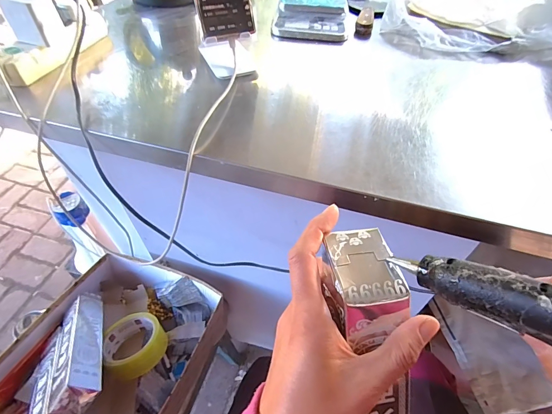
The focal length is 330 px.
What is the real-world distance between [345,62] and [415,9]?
5.94 inches

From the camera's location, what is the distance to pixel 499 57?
0.53 metres

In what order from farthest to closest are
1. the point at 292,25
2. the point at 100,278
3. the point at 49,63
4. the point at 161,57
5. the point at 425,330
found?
the point at 161,57, the point at 100,278, the point at 292,25, the point at 49,63, the point at 425,330

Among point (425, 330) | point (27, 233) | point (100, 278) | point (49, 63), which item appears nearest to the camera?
point (425, 330)

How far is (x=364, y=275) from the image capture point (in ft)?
0.66

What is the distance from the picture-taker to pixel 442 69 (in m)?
0.52

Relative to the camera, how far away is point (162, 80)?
0.71m

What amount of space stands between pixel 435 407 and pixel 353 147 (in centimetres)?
40.6

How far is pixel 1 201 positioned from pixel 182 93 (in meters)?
1.03

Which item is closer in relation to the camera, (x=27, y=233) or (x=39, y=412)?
(x=39, y=412)

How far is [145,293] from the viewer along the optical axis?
60.6 centimetres

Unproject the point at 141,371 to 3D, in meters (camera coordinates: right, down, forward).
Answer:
(-0.194, 0.240, 0.493)

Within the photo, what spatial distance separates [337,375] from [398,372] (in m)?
0.04

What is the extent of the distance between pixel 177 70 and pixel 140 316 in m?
0.50

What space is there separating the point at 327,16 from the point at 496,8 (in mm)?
300

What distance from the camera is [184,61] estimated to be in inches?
27.87

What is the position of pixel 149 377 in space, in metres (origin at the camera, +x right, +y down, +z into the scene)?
(-0.183, 0.250, 0.496)

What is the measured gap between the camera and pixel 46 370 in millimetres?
471

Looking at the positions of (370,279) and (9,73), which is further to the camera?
(9,73)

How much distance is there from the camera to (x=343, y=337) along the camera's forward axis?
0.19 meters

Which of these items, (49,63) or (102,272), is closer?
(49,63)

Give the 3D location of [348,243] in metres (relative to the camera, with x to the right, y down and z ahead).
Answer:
(0.049, 0.024, 0.215)

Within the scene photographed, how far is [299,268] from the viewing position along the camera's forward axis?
0.20 meters
